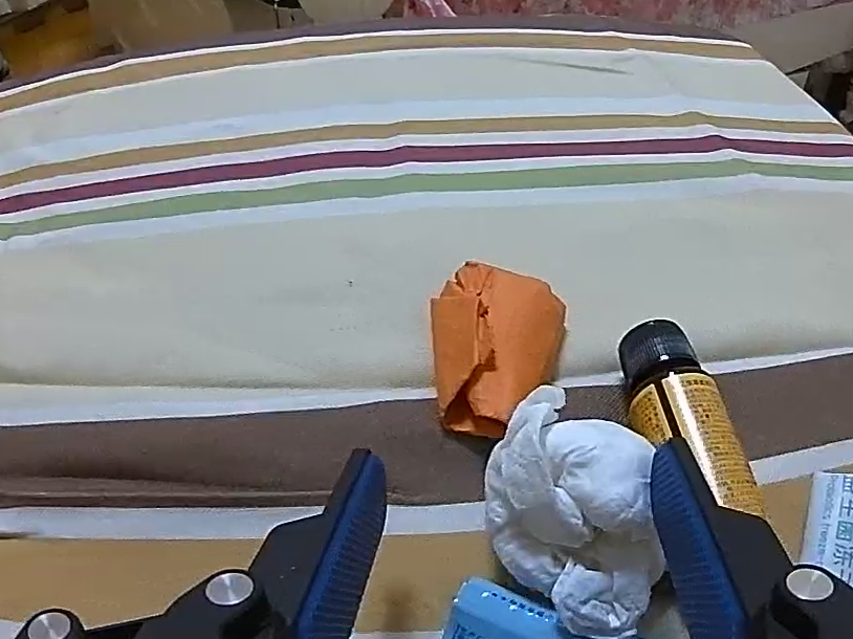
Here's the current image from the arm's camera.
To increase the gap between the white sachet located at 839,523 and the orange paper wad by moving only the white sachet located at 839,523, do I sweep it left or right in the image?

Right

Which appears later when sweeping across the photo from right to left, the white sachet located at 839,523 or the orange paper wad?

The orange paper wad

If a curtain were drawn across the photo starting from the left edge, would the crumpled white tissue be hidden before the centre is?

No

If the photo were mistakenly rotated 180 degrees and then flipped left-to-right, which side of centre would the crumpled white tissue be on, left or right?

Right

